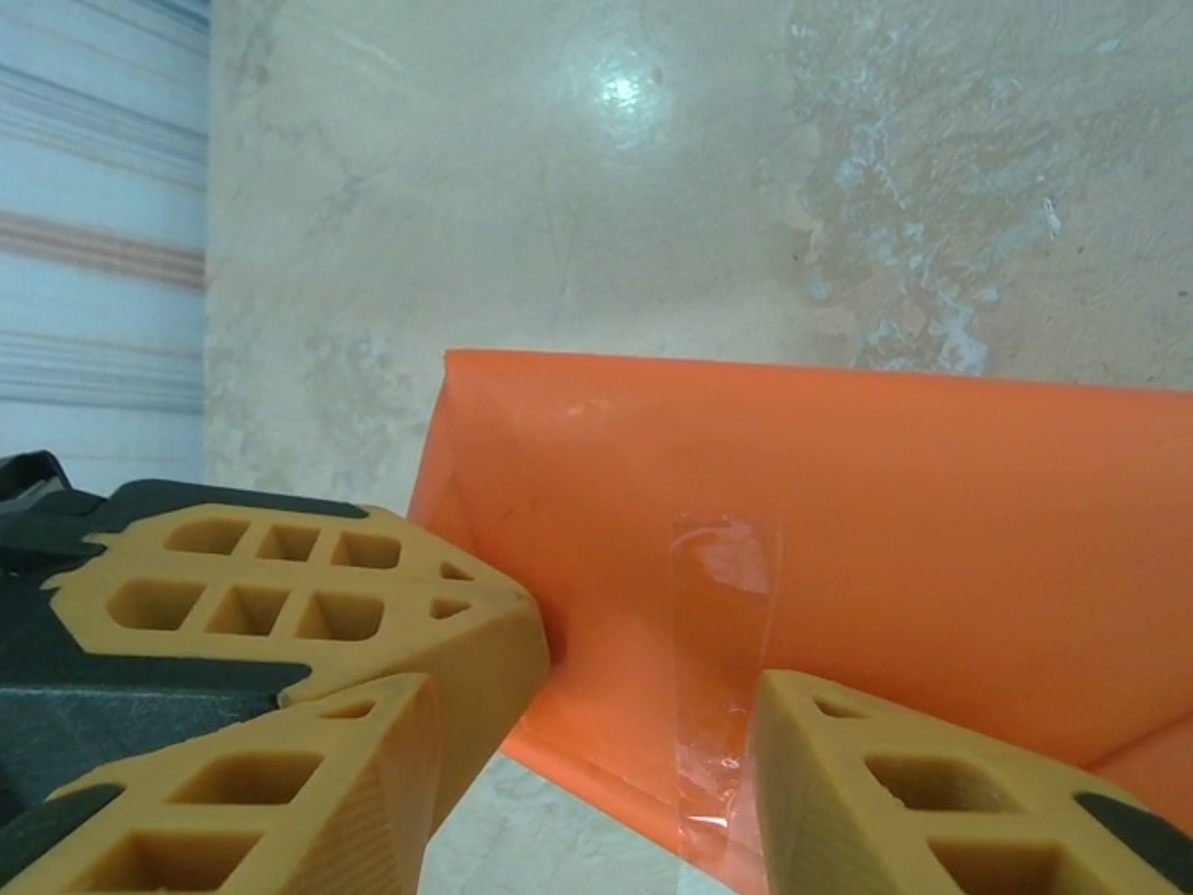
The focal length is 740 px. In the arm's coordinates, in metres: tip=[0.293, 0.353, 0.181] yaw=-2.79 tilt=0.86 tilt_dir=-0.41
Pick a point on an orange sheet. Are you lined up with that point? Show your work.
Orange sheet: pixel (955, 549)
Where the gripper would land if lowered straight down: (669, 684)
Offset right in the image ≈ 0.039 m
Offset up in the image ≈ 0.022 m
Image right, in the arm's axes = (cos(yaw), sin(yaw)) = (cos(-2.79), sin(-2.79)) = (-0.939, -0.344)
Image up, in the arm's axes = (-sin(yaw), cos(yaw)) = (0.344, -0.939)
Move = offset right × image right + offset up × image up = 0.039 × (-0.939, -0.344) + 0.022 × (0.344, -0.939) = (-0.029, -0.034) m
Goal = tip + move = (0.293, 0.353) + (-0.029, -0.034) = (0.264, 0.319) m
Length of the move = √((-0.029)² + (-0.034)²) = 0.045 m
Lined up (within 0.02 m)? 0.045 ≥ 0.02, so no
